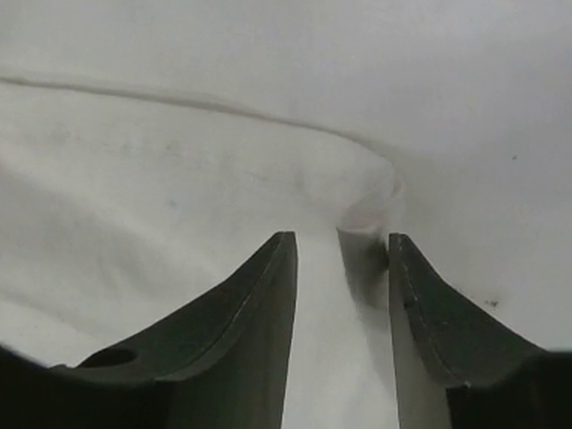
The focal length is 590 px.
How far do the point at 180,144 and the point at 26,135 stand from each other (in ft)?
0.198

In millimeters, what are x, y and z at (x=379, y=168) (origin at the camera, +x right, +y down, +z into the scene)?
(28, -14, 176)

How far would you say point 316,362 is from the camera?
0.208m

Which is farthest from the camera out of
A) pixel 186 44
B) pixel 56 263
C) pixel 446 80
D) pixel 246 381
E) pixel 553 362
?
pixel 56 263

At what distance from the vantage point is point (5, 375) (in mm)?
38

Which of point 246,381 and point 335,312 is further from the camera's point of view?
point 335,312

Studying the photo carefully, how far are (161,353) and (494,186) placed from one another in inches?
4.74

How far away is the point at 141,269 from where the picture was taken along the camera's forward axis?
8.60 inches

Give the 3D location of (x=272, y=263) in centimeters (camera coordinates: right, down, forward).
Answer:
(-0.2, 1.0, 12.0)

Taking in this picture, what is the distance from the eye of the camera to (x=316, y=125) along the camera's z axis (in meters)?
0.177

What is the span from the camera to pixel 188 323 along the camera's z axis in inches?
3.66

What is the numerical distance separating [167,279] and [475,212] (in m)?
0.110

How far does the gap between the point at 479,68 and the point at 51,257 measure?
0.547ft

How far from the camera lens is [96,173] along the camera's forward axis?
0.689 feet

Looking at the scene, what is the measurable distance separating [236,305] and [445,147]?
0.094m

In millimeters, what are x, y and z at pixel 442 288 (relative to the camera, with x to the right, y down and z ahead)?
(28, 13, 102)

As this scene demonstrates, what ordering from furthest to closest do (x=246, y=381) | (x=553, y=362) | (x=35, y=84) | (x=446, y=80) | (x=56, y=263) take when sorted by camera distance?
(x=56, y=263) > (x=35, y=84) > (x=446, y=80) > (x=246, y=381) > (x=553, y=362)

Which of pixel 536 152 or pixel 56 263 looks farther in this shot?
pixel 56 263

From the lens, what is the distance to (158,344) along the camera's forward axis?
3.29 inches

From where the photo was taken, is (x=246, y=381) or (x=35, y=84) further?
(x=35, y=84)

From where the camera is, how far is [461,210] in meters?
0.174

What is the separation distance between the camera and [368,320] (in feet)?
0.646

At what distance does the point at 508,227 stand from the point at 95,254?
0.474 feet
